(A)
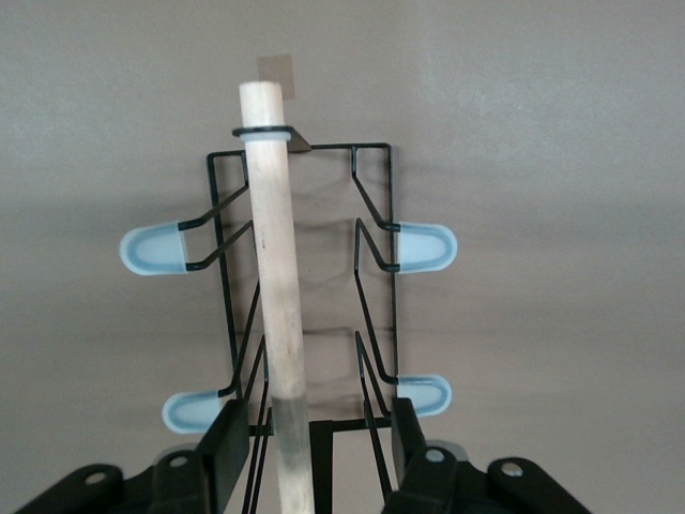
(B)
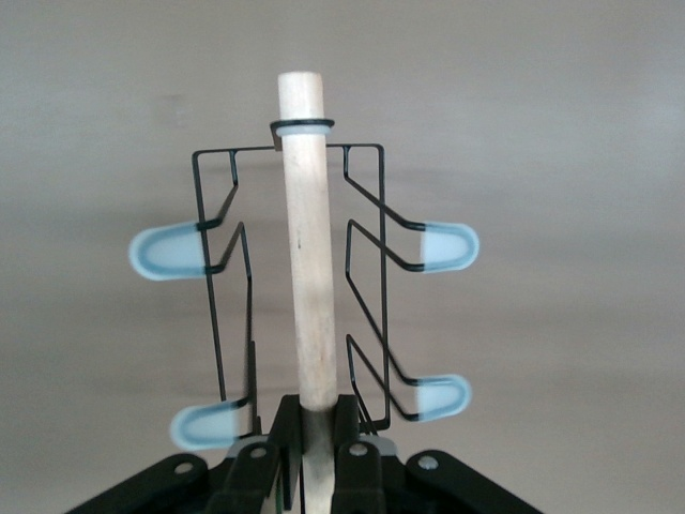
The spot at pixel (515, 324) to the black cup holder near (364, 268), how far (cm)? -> 17.6 cm
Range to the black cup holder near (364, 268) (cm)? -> 42.2 cm
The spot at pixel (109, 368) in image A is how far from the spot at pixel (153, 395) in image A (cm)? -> 4.1 cm
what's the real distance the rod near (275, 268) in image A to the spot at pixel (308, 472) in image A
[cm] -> 8.5 cm
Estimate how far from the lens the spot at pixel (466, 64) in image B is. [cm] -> 38.7 cm
